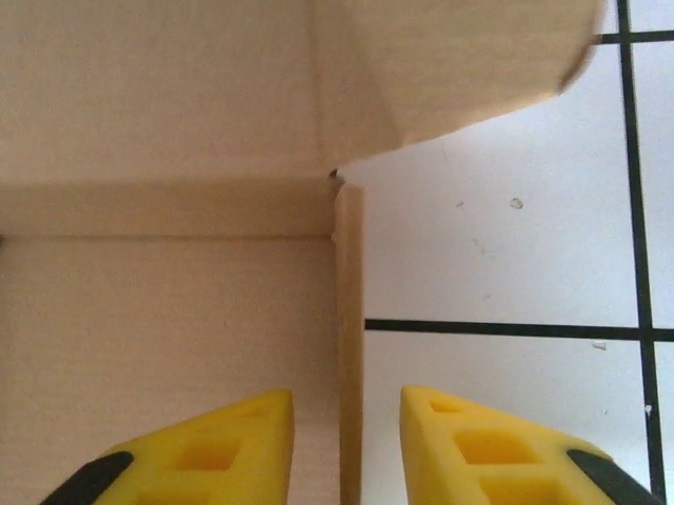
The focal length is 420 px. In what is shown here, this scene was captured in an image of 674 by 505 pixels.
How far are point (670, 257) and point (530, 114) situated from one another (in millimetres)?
64

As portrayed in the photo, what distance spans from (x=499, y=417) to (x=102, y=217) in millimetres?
140

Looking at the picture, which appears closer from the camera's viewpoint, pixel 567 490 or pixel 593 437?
pixel 567 490

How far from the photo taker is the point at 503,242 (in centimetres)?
13.7

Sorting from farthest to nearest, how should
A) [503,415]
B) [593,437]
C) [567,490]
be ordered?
[593,437] > [503,415] > [567,490]

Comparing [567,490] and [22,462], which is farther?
[22,462]

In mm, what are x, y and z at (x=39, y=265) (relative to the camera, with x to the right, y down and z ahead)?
(-110, 3, 152)

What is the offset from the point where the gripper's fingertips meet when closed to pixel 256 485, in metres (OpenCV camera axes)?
(-0.014, -0.002, -0.034)

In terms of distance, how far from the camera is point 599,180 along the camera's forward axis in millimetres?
136

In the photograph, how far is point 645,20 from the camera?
14.2cm

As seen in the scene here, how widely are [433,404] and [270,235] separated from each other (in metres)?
0.09

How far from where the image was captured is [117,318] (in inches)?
5.73

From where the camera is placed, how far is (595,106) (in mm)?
139

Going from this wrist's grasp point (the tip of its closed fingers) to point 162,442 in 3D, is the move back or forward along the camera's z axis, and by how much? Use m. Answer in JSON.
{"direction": "back", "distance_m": 0.026}

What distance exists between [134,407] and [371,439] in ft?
0.26

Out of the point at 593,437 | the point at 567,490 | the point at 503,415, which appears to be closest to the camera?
the point at 567,490

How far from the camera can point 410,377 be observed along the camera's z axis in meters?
0.13

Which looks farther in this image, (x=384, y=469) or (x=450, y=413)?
(x=384, y=469)

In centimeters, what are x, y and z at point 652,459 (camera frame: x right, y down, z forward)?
(9.3, 6.0, 12.2)

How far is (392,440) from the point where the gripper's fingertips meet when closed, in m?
0.05

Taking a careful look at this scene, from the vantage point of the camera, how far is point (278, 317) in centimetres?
14.0

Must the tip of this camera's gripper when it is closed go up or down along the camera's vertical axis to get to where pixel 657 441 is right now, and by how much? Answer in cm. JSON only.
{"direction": "down", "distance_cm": 2.0}

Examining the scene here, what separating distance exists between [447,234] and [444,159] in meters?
0.03

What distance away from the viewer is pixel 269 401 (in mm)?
82

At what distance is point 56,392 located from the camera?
0.467 ft

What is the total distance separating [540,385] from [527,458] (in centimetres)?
7.5

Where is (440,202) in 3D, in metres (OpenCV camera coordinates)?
(0.035, -0.019, 0.142)
